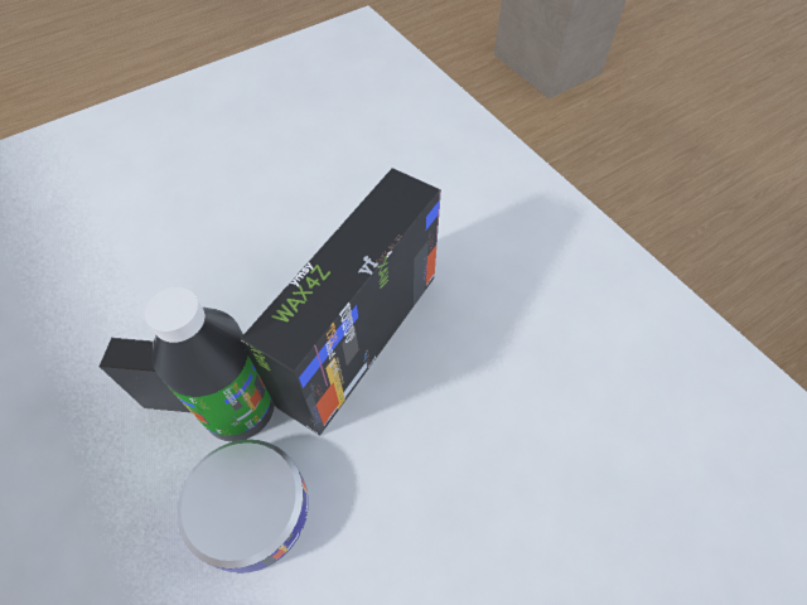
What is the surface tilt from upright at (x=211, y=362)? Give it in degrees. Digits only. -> 28
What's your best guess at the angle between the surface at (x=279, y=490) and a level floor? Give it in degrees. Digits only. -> 0
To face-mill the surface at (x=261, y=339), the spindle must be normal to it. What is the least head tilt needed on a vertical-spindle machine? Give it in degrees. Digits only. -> 0
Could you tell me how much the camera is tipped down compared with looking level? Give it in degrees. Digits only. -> 58
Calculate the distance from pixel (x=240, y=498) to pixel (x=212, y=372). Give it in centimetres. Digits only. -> 10
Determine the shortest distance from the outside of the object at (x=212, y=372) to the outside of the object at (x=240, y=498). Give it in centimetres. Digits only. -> 1
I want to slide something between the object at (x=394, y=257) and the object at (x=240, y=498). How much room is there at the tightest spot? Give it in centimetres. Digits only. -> 3
